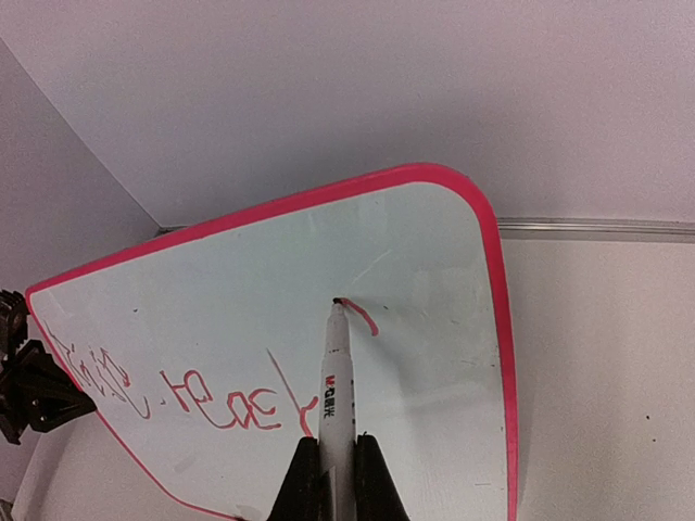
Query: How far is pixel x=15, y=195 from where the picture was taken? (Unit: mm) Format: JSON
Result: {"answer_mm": 524}
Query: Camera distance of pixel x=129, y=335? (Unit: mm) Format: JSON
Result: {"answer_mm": 205}
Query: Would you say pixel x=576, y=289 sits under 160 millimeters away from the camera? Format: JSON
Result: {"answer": false}
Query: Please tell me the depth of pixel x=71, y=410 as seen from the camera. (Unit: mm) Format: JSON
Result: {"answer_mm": 273}
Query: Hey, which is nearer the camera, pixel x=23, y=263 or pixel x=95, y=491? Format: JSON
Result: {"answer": "pixel x=95, y=491"}
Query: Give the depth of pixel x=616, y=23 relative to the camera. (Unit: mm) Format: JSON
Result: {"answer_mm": 216}
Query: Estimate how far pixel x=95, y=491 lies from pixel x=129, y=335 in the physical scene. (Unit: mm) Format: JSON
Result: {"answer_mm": 430}
